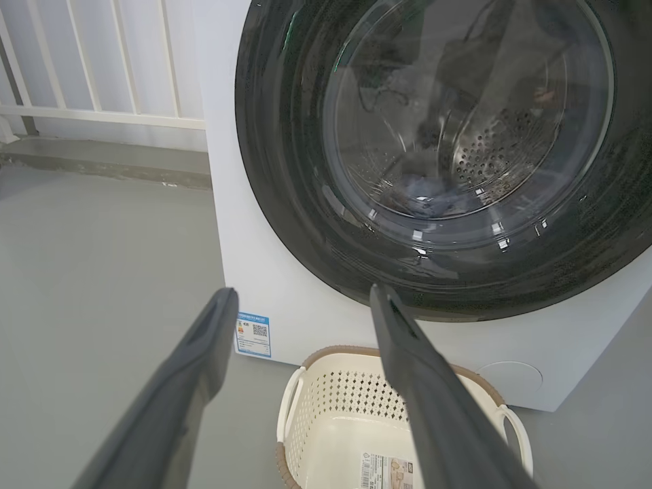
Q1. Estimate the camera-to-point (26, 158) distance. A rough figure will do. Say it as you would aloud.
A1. One hundred twenty-six centimetres

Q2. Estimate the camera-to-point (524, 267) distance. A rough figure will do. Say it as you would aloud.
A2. Thirty-seven centimetres

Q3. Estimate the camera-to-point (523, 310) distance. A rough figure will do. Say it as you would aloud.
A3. Thirty-nine centimetres

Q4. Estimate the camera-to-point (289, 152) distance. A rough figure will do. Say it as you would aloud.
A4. Thirty-seven centimetres

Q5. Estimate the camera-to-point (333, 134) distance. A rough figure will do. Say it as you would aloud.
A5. Thirty-eight centimetres

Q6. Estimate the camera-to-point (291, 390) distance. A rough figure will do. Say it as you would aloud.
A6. Forty-two centimetres

